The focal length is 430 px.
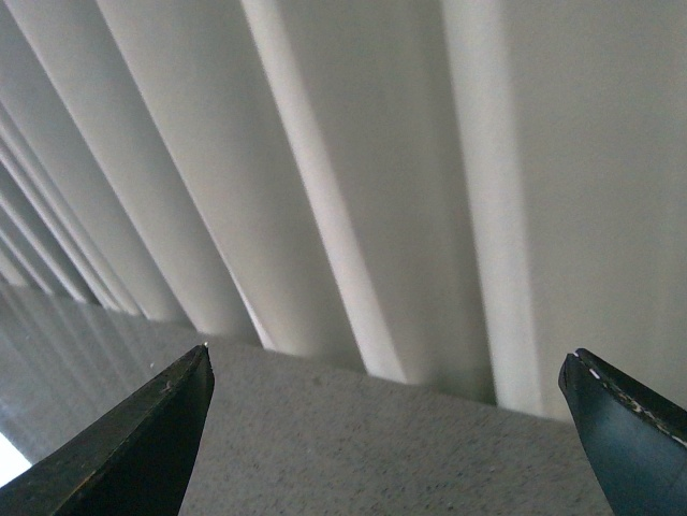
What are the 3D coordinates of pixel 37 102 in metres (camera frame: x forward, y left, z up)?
(0.503, 0.365, 0.191)

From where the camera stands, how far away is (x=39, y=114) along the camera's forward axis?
512 mm

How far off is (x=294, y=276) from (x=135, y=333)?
0.379 metres

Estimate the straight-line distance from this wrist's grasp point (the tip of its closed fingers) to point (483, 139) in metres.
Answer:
0.175

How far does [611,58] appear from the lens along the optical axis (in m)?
0.213

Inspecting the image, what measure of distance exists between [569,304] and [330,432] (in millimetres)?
237

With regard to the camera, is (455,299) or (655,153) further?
(455,299)

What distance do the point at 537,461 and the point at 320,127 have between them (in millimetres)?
294

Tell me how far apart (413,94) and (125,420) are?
0.289 m

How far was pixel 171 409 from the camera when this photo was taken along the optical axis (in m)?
0.080

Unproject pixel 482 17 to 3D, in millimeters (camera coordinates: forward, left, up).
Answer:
(201, -66, 116)

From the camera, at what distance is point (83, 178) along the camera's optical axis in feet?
1.839

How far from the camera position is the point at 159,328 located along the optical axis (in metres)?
0.687

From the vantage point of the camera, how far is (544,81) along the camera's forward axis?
0.215 m

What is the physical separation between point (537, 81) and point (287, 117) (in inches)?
6.64

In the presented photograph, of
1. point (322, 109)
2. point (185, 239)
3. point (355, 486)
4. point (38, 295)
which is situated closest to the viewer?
point (322, 109)

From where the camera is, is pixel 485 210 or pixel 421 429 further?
pixel 421 429

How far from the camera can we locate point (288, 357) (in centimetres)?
51.9

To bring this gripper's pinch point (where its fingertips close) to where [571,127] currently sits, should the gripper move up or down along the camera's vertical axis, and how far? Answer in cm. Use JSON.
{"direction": "up", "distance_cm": 9.6}

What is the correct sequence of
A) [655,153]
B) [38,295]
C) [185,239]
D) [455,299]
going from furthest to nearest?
[38,295]
[185,239]
[455,299]
[655,153]

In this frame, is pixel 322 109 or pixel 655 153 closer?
pixel 655 153

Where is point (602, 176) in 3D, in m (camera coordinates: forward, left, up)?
(0.245, -0.150, 0.050)

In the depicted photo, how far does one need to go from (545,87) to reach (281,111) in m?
0.177

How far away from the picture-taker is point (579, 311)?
293 millimetres

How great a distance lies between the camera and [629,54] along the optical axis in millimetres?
213

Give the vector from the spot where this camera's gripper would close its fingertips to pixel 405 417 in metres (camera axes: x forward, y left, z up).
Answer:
(0.287, -0.048, -0.118)

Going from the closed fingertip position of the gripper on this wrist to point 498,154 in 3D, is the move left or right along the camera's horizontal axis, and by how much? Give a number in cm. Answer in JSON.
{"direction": "right", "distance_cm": 7.7}
